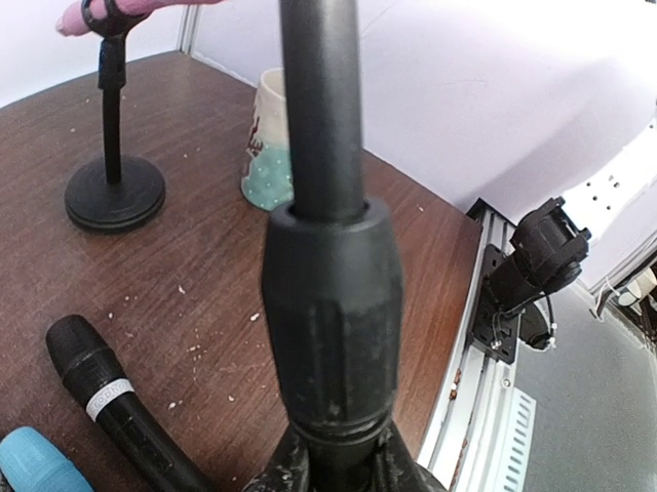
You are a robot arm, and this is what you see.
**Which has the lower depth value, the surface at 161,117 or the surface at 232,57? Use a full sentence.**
In the depth comparison of the surface at 161,117 and the surface at 232,57, the closer one is the surface at 161,117.

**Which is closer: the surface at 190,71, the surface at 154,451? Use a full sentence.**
Looking at the surface at 190,71 and the surface at 154,451, what sits nearer the lens is the surface at 154,451.

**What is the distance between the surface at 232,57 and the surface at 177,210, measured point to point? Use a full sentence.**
The vector from the surface at 232,57 to the surface at 177,210 has a length of 18.8 inches.

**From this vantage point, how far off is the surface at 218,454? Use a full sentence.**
The image puts the surface at 218,454 at a depth of 8.1 inches.

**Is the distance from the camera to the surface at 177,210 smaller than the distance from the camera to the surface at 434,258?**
yes

